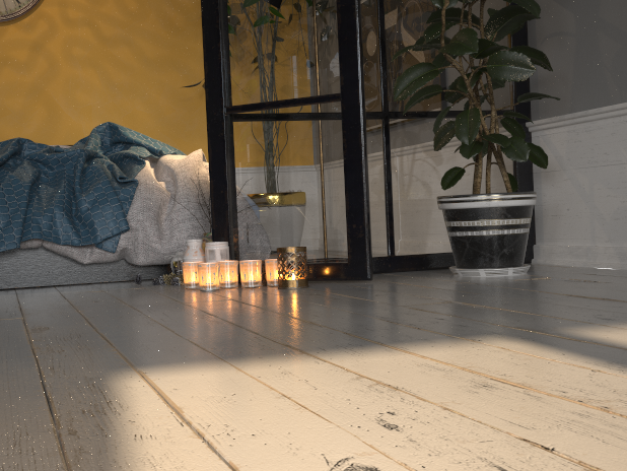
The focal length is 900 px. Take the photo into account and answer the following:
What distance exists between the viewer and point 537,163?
11.3 ft

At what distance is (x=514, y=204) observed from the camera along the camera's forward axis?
3202mm

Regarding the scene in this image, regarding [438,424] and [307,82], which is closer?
[438,424]

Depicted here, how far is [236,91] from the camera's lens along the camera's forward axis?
132 inches

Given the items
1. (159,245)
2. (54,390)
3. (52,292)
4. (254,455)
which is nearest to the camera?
(254,455)

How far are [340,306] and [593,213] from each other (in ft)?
4.89

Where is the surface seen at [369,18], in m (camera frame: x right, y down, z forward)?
(0.22, -0.87, 3.62)

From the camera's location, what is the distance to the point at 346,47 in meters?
3.15

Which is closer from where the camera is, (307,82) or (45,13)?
(307,82)

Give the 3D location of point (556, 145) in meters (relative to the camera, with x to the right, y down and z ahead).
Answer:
(0.98, -0.36, 3.70)

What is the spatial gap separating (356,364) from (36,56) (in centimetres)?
482

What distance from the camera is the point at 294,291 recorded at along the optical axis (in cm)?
295

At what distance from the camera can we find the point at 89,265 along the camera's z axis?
12.3 ft

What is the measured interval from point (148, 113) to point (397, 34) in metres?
2.72

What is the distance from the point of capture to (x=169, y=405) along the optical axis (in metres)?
1.24

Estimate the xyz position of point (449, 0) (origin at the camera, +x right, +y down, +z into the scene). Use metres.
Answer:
(0.46, -0.80, 3.07)

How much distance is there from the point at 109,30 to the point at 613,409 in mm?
5307

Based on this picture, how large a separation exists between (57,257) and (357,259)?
52.6 inches

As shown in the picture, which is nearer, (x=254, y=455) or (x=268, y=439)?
(x=254, y=455)

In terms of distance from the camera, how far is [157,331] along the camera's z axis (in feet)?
6.73

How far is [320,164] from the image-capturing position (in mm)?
3224

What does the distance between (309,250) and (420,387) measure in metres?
1.98

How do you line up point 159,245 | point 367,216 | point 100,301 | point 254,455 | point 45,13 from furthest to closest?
1. point 45,13
2. point 159,245
3. point 367,216
4. point 100,301
5. point 254,455
